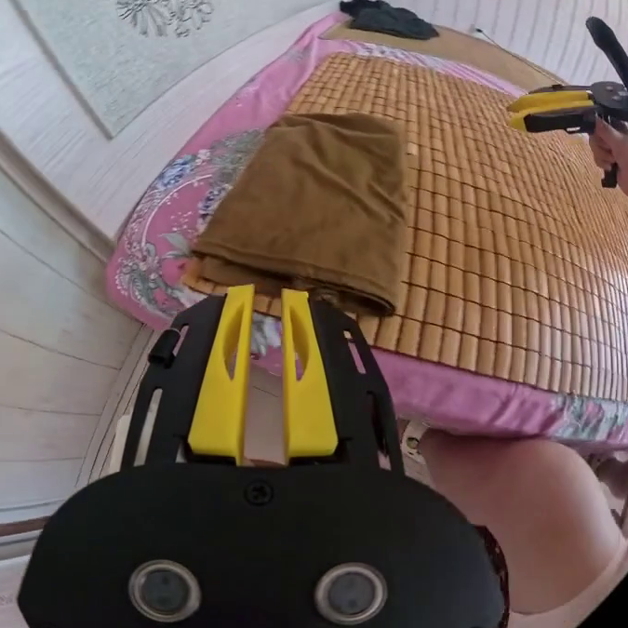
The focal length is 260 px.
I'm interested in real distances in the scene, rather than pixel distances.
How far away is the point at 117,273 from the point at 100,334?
0.471m

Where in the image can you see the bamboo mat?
[527,223]

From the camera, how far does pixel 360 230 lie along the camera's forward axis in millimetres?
347

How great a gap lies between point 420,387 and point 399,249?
0.178m

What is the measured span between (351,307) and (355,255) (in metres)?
0.069

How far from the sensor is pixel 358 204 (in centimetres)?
36.2

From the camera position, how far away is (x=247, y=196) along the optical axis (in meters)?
0.361

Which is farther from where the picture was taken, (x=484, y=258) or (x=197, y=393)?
(x=484, y=258)

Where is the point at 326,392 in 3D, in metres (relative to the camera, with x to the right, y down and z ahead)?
(0.004, 0.023, 0.078)

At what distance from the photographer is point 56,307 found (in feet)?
1.540

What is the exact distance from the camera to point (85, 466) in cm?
71.2

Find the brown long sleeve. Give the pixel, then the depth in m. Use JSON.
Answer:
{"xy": [317, 205], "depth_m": 0.358}

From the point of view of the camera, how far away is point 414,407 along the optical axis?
32.3 cm

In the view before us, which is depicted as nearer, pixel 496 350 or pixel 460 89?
pixel 496 350

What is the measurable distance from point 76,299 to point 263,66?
858mm

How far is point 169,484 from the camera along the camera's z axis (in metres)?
0.045

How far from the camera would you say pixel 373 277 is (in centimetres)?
32.3

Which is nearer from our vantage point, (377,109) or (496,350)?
(496,350)

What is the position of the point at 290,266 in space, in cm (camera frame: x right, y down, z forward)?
(-2.9, -5.9, 32.3)
